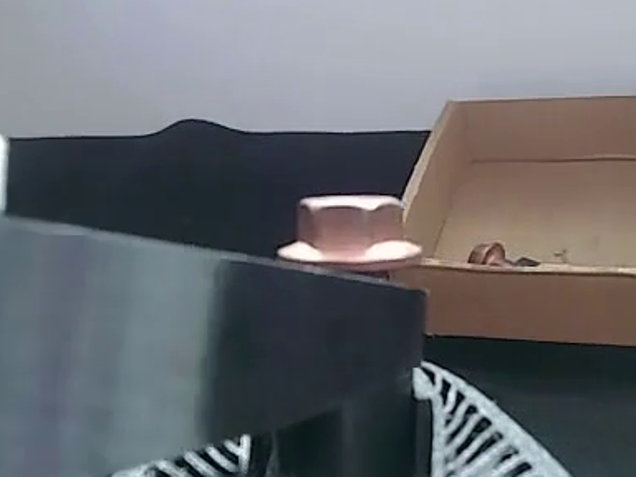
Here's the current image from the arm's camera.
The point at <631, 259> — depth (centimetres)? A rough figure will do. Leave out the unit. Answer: 32
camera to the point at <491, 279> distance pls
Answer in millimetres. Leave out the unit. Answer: 288
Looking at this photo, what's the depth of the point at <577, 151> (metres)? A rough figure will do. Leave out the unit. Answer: 0.40
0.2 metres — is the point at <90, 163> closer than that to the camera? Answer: no
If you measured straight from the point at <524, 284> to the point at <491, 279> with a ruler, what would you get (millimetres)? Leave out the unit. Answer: 13
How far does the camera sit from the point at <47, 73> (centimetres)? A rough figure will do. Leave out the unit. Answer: 54
